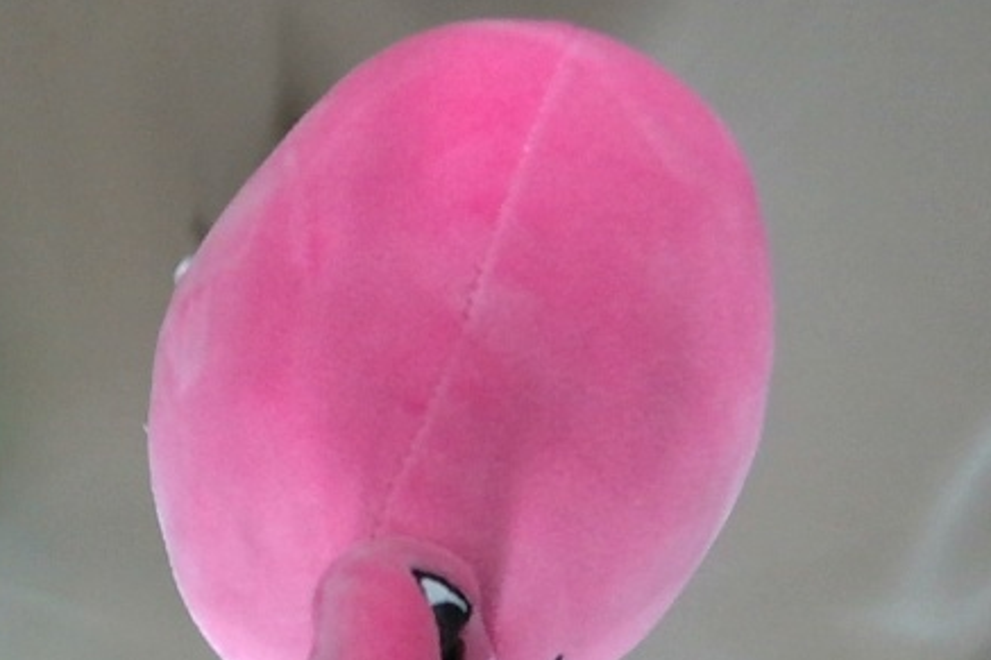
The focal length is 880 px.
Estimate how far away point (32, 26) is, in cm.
46.4
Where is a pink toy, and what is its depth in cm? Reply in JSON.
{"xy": [463, 357], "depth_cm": 16.6}
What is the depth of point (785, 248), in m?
0.456
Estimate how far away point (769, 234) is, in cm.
45.3
